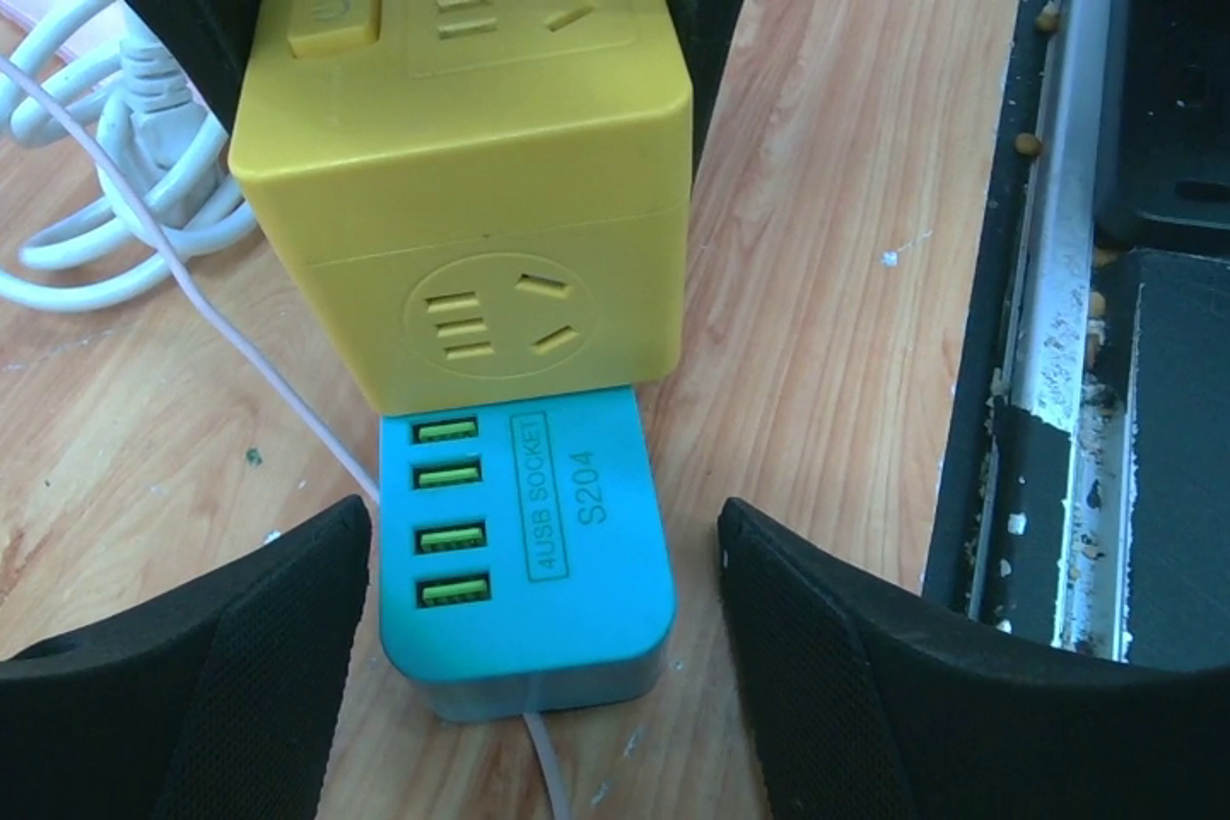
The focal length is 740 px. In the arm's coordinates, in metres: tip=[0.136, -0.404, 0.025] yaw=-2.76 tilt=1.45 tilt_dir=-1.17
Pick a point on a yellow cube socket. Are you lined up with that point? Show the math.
Yellow cube socket: at (465, 128)
Going straight down, the gripper lands at: (542, 509)
Gap right in the picture: about 0.008 m (measured in the arm's xy plane; from this camera angle, the point appears left of the landing spot)
Gap up in the picture: about 0.012 m
Picture right, in the arm's axes = (cos(yaw), sin(yaw)) = (cos(-2.76), sin(-2.76)) = (-0.928, -0.372)
Picture up, in the arm's axes = (-sin(yaw), cos(yaw)) = (0.372, -0.928)
Move = gap right * picture right + gap up * picture up = 0.008 * (-0.928, -0.372) + 0.012 * (0.372, -0.928) = (-0.003, -0.014) m
New position = tip + move = (0.136, -0.404) + (-0.003, -0.014) = (0.133, -0.418) m
Distance to move = sqrt((-0.003)^2 + (-0.014)^2) = 0.014 m
Lined up (within 0.02 m)? 0.014 < 0.02, so yes
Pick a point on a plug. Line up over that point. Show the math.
Plug: at (530, 605)
Going straight down, the gripper lands at: (542, 509)
Gap right in the picture: about 0.003 m
Gap up in the picture: about -0.026 m
Picture right, in the arm's axes = (cos(yaw), sin(yaw)) = (cos(-2.76), sin(-2.76)) = (-0.928, -0.372)
Picture up, in the arm's axes = (-sin(yaw), cos(yaw)) = (0.372, -0.928)
Move = gap right * picture right + gap up * picture up = 0.003 * (-0.928, -0.372) + (-0.026) * (0.372, -0.928) = (-0.012, 0.023) m
New position = tip + move = (0.136, -0.404) + (-0.012, 0.023) = (0.124, -0.381) m
Distance to move = sqrt((-0.012)^2 + 0.023^2) = 0.026 m
Lined up before moving (within 0.02 m)? 0.026 >= 0.02, so no
